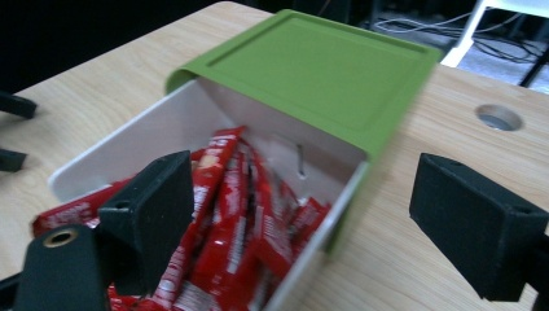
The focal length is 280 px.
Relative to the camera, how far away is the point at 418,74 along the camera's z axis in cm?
17.7

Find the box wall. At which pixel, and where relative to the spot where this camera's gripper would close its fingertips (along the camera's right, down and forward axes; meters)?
(122, 152), offset (-0.104, -0.008, 0.064)

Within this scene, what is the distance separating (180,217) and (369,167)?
91 mm

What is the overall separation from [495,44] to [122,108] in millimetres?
1984

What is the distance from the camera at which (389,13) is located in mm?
1933

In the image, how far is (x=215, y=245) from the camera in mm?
138

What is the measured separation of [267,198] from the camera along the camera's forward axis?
0.531 ft

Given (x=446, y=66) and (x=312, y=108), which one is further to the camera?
(x=446, y=66)

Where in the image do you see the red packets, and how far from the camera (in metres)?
(240, 219), 0.156 metres

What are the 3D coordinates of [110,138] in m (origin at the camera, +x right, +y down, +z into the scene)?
(-0.098, -0.010, 0.167)

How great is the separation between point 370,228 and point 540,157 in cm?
20.9

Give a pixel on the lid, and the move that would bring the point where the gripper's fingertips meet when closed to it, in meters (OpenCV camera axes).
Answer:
[317, 69], offset (0.021, -0.065, 0.078)

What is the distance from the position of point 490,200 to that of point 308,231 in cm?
16.5

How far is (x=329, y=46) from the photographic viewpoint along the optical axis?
0.213m

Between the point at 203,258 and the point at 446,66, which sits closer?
the point at 203,258

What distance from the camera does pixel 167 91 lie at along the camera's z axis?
0.190 meters

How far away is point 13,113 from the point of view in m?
0.345

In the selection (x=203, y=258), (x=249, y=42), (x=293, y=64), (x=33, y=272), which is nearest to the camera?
(x=33, y=272)

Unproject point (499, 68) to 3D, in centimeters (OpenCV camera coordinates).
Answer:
(115.5, -44.7, 143.3)

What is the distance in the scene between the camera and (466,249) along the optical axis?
71mm
